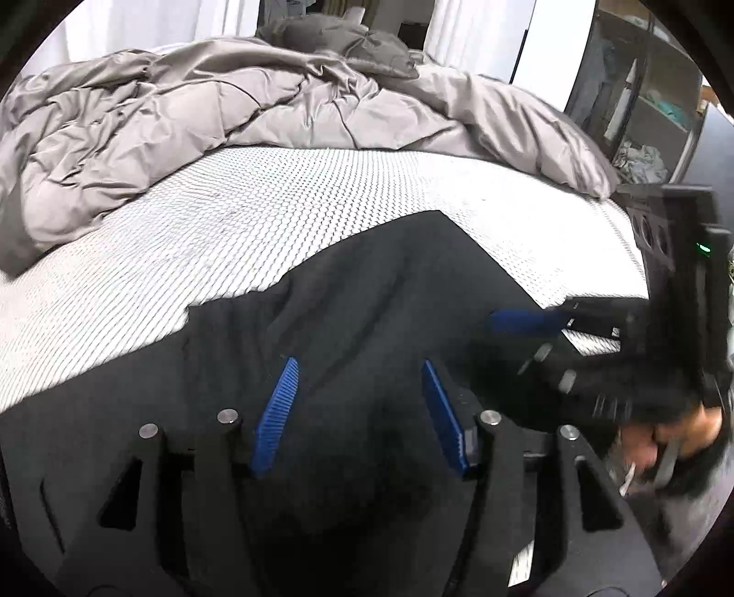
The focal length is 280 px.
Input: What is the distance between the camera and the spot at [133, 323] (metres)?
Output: 0.20
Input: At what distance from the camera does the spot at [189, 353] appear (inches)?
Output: 7
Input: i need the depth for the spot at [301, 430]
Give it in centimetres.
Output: 16
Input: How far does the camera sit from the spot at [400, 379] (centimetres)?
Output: 19
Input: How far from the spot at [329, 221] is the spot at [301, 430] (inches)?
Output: 10
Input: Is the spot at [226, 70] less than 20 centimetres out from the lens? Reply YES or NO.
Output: NO.
